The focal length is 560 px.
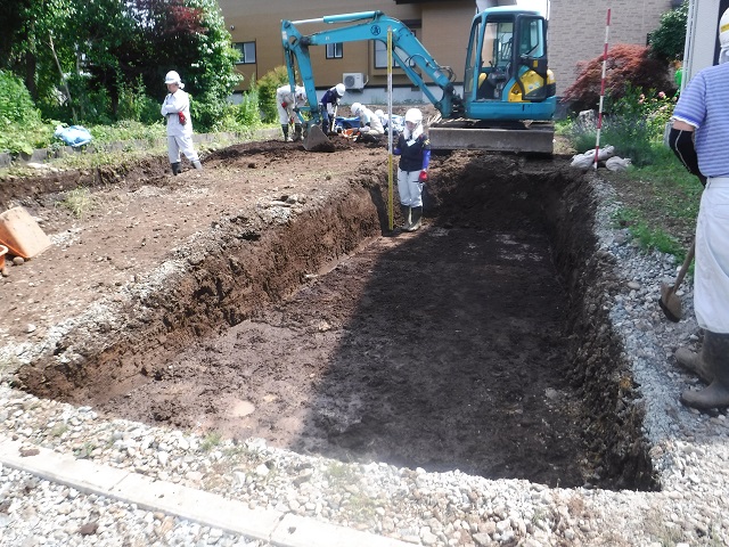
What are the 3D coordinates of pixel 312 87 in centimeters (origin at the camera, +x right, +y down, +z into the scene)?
(-116, -417, 1254)

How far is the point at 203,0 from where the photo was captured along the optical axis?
1554cm

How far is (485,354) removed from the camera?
17.8 ft

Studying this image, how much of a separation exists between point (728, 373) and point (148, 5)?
52.5 feet

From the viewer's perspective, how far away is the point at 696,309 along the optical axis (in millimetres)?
3359

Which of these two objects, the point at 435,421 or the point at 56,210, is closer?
the point at 435,421

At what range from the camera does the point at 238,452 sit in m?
3.16

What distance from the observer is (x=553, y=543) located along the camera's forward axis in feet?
8.15

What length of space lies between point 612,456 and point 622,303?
149 centimetres

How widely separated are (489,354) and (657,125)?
7.82 meters

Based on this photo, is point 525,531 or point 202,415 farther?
point 202,415

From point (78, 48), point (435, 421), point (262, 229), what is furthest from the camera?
point (78, 48)

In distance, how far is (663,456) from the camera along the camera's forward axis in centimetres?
302

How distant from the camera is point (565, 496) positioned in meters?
2.75

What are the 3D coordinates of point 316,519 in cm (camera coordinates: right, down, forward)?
(-23, 115, 263)

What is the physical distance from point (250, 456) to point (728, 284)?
9.35ft

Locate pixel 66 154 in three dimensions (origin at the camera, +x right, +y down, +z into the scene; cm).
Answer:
(-564, -226, 1061)

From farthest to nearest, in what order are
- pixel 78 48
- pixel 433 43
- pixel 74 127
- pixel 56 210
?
1. pixel 433 43
2. pixel 78 48
3. pixel 74 127
4. pixel 56 210

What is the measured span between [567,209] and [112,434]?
6988 mm

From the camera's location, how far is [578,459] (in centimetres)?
389

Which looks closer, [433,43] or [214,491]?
[214,491]

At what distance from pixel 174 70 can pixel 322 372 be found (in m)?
13.4

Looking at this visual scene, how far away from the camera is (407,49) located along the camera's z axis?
452 inches
